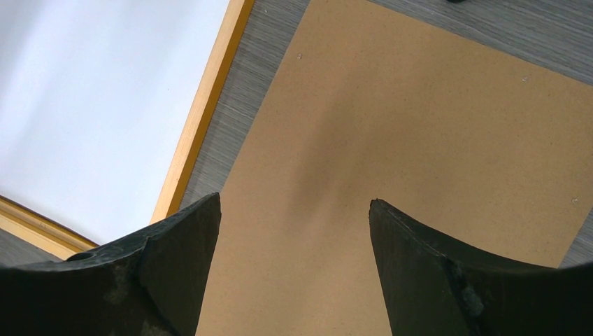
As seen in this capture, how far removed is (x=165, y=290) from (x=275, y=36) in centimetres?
27.5

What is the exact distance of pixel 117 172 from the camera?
334 millimetres

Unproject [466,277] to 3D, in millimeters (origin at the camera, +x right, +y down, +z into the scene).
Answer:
(36, 23, 64)

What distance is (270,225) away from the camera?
0.997ft

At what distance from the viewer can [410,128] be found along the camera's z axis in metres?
0.281

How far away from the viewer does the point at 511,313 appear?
5.5cm

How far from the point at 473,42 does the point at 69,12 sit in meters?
0.435

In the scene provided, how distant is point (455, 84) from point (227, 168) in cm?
23.3

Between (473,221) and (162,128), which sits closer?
(473,221)

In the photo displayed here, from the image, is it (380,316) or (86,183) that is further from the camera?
(86,183)

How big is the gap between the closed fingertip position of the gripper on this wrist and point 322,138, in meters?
0.155

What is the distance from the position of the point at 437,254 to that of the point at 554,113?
27.0 centimetres

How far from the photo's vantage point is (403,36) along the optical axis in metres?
0.283

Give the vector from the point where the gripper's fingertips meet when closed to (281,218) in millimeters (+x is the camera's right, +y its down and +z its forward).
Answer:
(-14, 32, 152)

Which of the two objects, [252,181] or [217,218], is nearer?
[217,218]

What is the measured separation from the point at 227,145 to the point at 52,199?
0.738 ft

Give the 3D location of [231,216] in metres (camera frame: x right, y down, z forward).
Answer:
(-0.069, 0.049, 0.311)

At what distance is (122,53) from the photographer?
333 millimetres

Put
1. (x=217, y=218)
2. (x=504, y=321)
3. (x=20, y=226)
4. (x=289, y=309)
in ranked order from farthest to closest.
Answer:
(x=20, y=226) → (x=289, y=309) → (x=217, y=218) → (x=504, y=321)

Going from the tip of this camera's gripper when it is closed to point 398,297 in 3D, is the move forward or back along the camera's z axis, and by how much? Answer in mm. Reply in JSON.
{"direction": "back", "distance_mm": 44}

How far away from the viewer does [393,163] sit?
0.283m

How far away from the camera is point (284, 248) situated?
0.301 metres

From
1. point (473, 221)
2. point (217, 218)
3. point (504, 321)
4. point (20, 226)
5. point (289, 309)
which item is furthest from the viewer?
point (20, 226)

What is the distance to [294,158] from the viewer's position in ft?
0.984

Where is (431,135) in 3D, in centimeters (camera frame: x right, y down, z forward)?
(12.2, -3.1, 27.8)

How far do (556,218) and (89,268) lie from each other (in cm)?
33.4

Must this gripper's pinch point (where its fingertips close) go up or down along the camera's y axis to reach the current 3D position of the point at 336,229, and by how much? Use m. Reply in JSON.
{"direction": "down", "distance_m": 0.041}
